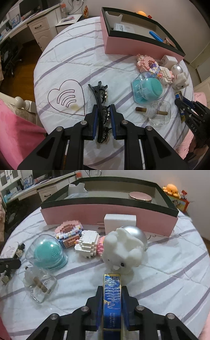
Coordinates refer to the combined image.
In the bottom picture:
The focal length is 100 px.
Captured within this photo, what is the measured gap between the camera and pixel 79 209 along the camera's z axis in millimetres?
176

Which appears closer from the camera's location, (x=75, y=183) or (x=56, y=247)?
(x=56, y=247)

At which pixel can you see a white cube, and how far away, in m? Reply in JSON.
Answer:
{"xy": [120, 221], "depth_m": 0.149}

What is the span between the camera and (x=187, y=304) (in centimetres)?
9.2

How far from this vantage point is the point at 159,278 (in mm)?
122

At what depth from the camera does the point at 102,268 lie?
5.43 inches

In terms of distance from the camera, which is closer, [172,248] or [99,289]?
[99,289]

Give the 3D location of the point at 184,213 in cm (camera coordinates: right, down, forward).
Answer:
(92.0, -52.6, 86.3)

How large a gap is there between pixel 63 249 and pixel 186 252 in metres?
0.221

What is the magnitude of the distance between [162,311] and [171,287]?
0.120 feet

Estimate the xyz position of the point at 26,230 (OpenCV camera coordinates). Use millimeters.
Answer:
(-216, -72, 215)

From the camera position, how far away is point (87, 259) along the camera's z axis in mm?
147

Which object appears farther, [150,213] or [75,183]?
[75,183]

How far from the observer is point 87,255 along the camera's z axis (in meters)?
0.143

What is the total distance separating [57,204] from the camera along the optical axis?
173 mm

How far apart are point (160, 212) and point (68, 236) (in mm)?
156

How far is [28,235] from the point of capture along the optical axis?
0.655 feet

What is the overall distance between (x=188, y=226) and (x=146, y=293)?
22.5 cm

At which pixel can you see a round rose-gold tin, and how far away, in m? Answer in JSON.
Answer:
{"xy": [139, 195], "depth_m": 0.164}
